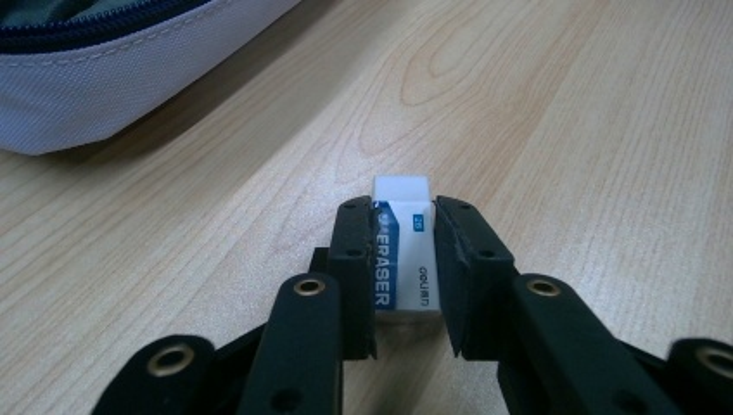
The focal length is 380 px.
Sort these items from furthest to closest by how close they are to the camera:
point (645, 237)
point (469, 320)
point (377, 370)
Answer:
point (645, 237) > point (377, 370) > point (469, 320)

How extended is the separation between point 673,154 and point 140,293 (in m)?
0.18

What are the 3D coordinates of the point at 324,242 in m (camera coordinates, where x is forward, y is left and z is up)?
(0.116, 0.013, -0.011)

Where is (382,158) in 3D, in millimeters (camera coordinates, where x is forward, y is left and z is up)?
(134, -6, 18)

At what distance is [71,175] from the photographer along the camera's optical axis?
13.0cm

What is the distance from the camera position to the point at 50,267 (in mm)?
112

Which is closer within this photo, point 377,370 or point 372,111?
point 377,370

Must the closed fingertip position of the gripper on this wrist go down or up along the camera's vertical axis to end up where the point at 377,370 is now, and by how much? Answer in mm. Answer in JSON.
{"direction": "down", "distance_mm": 35}

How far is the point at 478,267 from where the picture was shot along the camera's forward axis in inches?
2.83

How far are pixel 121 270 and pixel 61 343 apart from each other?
2.3 centimetres

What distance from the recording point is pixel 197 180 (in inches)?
5.06

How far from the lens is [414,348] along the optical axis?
10.0 centimetres

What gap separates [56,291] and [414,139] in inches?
4.82

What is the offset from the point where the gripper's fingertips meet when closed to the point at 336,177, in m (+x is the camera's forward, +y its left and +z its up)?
(0.016, 0.020, 0.018)

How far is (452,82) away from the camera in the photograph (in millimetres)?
155

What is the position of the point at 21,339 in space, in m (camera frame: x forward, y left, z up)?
(0.101, 0.093, -0.036)

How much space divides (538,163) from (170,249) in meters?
0.13

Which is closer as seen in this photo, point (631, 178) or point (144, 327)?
point (144, 327)

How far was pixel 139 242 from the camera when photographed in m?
0.12

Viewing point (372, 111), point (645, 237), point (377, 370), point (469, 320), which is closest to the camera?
point (469, 320)

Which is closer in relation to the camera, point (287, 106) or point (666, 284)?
point (666, 284)

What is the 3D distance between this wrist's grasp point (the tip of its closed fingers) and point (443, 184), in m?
0.03

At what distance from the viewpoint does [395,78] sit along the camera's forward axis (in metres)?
0.16

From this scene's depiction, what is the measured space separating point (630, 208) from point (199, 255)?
13.9 centimetres

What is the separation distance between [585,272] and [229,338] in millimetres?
104

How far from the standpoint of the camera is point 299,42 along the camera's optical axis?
0.556 feet

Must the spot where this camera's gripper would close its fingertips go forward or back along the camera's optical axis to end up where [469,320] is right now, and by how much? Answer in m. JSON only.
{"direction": "back", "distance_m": 0.039}
